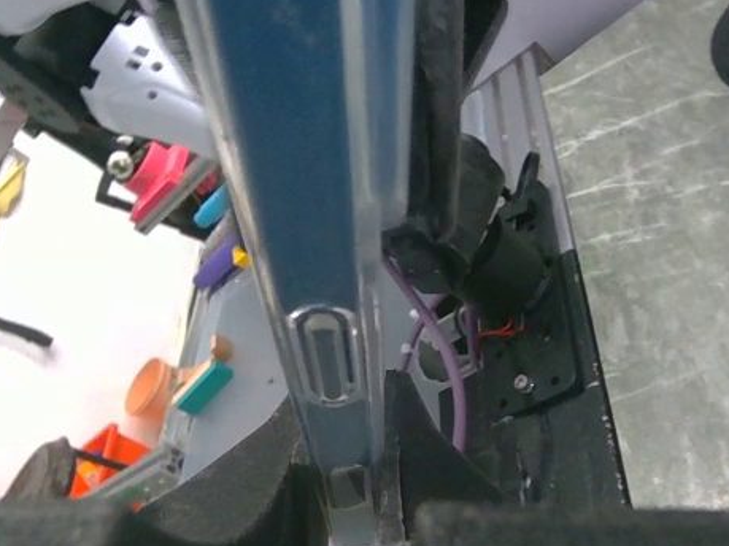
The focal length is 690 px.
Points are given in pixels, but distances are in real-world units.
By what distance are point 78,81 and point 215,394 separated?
45.1 centimetres

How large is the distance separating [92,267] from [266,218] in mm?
3044

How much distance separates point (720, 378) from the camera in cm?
36.1

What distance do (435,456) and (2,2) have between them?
381mm

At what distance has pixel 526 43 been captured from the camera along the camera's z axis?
68.5cm

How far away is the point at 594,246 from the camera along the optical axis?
48.3 cm

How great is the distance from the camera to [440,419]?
1.637 ft

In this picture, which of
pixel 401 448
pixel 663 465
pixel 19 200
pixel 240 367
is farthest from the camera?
pixel 19 200

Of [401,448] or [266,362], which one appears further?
[266,362]

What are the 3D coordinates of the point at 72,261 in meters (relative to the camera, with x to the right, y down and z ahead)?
(-1.191, -0.046, 2.850)

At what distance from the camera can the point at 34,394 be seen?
248.2 cm

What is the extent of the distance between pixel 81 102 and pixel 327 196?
1.401ft

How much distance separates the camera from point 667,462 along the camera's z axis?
358 mm

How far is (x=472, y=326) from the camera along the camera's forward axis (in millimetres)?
507

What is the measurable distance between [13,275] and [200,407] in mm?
2165

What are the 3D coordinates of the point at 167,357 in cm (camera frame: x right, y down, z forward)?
(-83.3, 36.3, 294.0)

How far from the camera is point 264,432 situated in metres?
0.102

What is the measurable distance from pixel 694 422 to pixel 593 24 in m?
0.434

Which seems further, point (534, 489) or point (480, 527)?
point (534, 489)

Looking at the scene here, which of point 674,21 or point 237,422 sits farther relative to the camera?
point 237,422

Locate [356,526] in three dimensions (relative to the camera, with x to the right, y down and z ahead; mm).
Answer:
(-1, 41, 110)

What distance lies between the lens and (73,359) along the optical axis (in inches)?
104.10

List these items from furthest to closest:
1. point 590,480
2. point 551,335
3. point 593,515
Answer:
point 551,335 → point 590,480 → point 593,515
